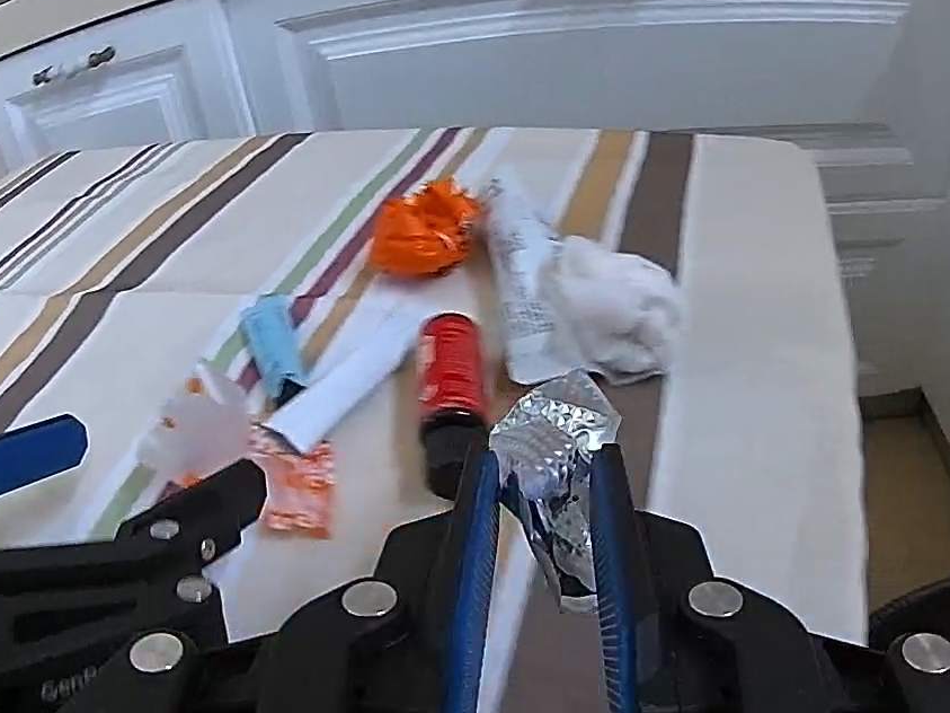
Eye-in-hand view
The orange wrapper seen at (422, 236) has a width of 0.043 meters.
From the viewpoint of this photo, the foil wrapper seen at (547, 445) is 0.138 meters away.
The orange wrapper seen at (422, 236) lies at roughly 0.295 meters from the camera.
